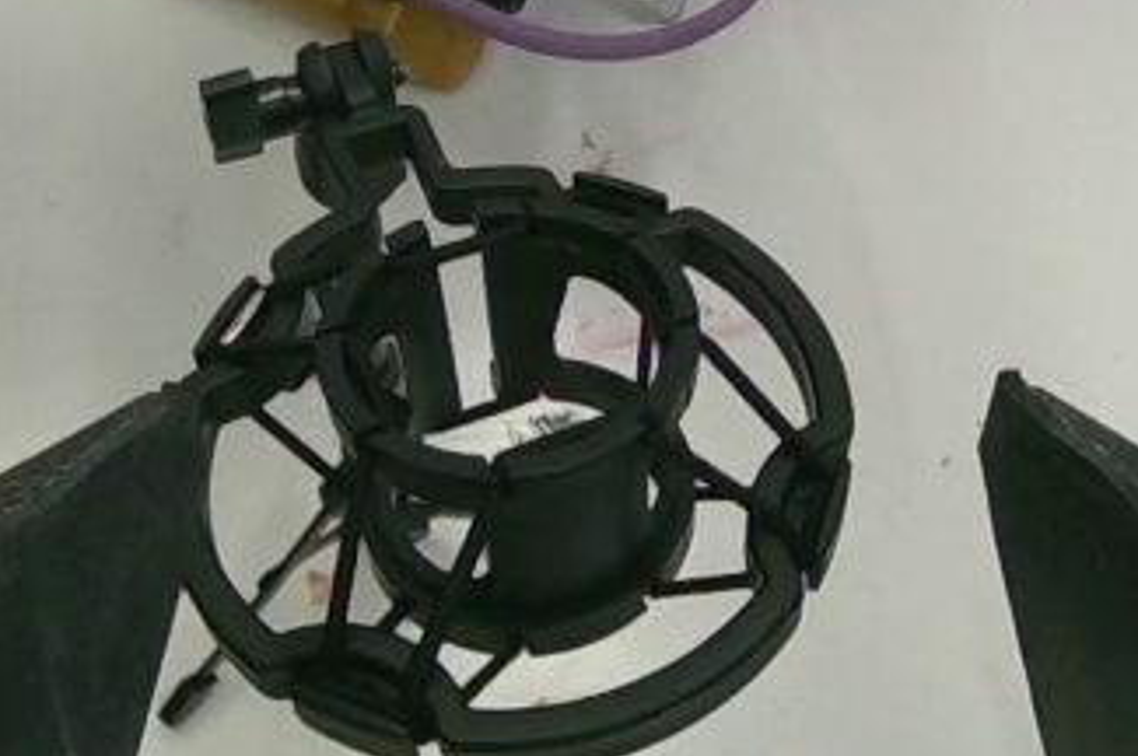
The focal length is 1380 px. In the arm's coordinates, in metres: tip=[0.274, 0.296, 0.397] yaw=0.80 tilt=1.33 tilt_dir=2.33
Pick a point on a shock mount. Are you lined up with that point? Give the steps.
Shock mount: pixel (572, 554)
Spot straight below the gripper: (558, 505)
Offset right in the picture ≈ 0.003 m
Offset up in the picture ≈ -0.004 m
Picture right, in the arm's axes = (cos(yaw), sin(yaw)) = (cos(0.80), sin(0.80)) = (0.697, 0.717)
Picture up, in the arm's axes = (-sin(yaw), cos(yaw)) = (-0.717, 0.697)
Move = offset right × picture right + offset up × picture up = 0.003 × (0.697, 0.717) + (-0.004) × (-0.717, 0.697) = (0.005, -0.001) m
Goal = tip + move = (0.274, 0.296) + (0.005, -0.001) = (0.279, 0.295) m
Length of the move = √(0.005² + (-0.001)²) = 0.005 m
Lined up (within 0.02 m)? 0.005 < 0.02, so yes
